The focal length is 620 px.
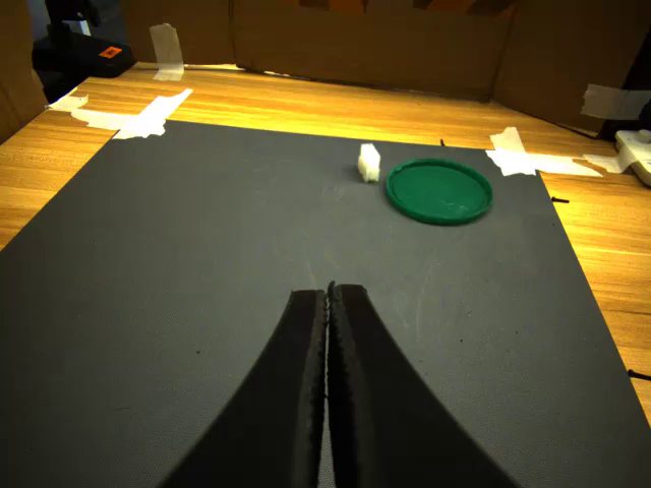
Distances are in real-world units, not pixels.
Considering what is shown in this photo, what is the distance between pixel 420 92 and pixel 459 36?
61mm

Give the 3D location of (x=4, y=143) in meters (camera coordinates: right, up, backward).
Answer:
(-0.245, 0.076, -0.476)

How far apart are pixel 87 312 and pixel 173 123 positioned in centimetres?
21.9

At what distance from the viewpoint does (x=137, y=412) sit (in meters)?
0.285

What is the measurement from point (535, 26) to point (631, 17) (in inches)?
3.24

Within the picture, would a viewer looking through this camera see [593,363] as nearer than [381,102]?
Yes

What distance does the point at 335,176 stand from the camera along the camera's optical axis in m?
0.439

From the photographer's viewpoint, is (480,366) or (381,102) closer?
(480,366)

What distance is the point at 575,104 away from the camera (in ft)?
1.714

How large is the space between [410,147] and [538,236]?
131mm

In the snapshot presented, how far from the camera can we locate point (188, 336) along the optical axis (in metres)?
0.319

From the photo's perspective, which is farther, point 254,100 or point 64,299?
point 254,100

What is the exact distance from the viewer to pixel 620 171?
470 millimetres

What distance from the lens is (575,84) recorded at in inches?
20.32

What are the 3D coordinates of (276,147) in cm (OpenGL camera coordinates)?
(-3.7, 7.2, -46.3)

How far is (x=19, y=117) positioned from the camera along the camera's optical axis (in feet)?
1.634

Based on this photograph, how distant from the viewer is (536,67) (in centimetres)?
53.8

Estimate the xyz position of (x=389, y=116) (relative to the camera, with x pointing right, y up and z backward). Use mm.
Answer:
(55, 110, -535)

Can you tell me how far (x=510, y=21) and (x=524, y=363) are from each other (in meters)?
0.348

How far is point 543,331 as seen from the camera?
1.081 feet
